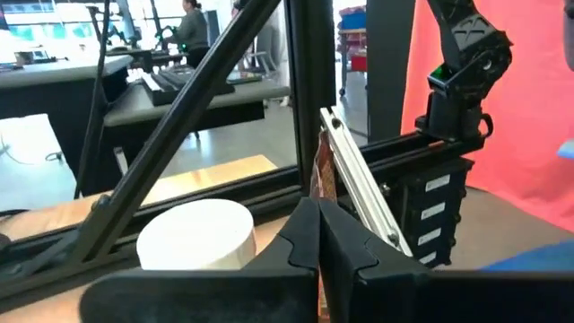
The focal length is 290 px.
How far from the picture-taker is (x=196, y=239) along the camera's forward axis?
4.00 inches

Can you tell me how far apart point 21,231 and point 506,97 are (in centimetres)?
179.2

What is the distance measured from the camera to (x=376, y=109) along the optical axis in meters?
2.351

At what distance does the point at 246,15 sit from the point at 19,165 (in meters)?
3.497

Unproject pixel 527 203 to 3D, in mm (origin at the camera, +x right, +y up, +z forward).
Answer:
(1186, -193, 1429)

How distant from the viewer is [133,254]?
9.54 inches

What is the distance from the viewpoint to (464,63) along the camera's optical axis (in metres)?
0.359

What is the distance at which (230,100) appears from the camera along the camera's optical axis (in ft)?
1.947

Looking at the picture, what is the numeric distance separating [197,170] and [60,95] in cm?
27.7

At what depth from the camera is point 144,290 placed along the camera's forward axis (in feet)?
0.114

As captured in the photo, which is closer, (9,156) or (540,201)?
(540,201)

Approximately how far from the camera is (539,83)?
4.196 ft

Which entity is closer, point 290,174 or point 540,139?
point 290,174

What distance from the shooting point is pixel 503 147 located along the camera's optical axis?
4.857 feet

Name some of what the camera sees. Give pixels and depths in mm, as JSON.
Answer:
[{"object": "metal frame rail", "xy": [360, 183], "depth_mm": 247}]

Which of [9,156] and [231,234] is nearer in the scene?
[231,234]

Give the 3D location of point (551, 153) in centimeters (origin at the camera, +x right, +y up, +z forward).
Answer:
(119.1, 4.8, 130.7)

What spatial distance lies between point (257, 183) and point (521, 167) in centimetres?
161.3
